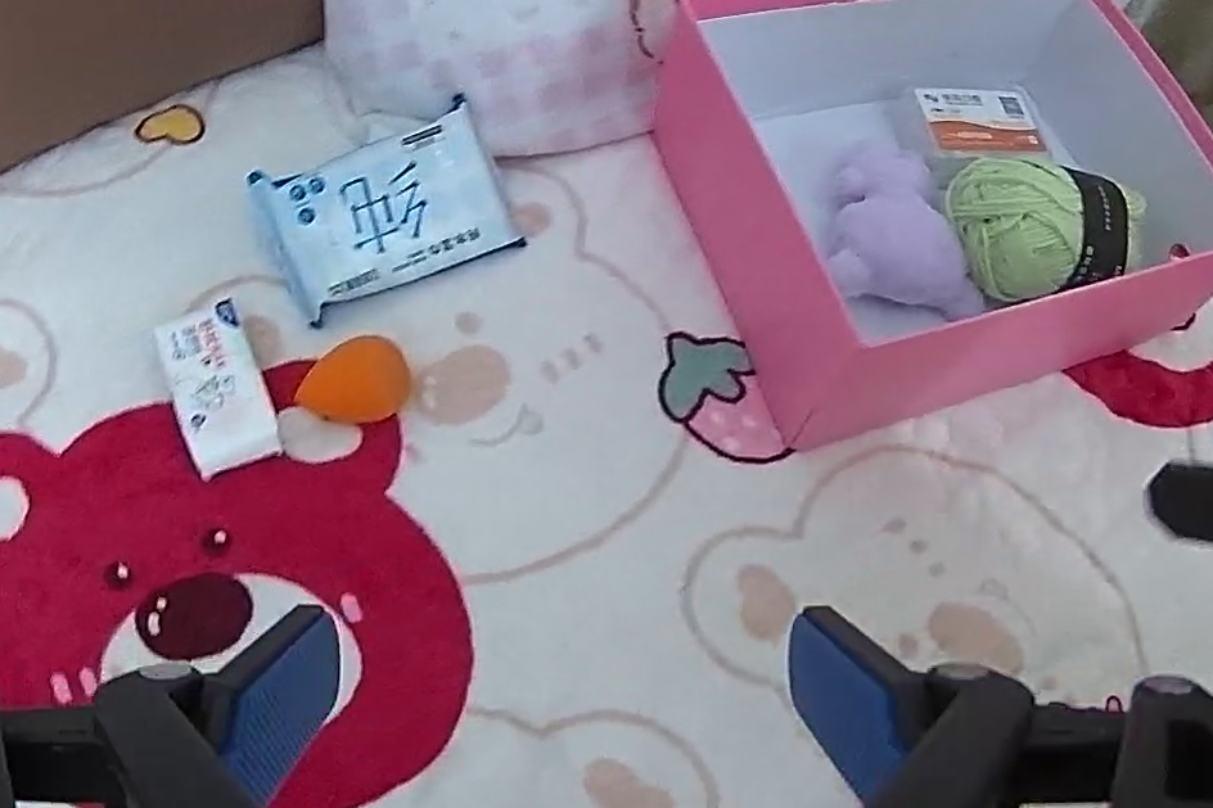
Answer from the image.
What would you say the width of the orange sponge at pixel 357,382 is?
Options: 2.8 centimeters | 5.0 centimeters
5.0 centimeters
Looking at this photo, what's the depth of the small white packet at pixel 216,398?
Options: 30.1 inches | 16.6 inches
16.6 inches
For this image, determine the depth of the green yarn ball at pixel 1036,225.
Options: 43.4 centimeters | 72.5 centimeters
43.4 centimeters
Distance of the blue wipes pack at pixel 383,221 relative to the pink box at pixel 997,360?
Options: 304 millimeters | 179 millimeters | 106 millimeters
304 millimeters
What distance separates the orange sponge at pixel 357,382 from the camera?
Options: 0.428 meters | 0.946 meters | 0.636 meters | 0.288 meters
0.428 meters
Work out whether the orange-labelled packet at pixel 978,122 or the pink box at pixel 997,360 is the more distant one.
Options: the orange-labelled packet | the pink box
the orange-labelled packet
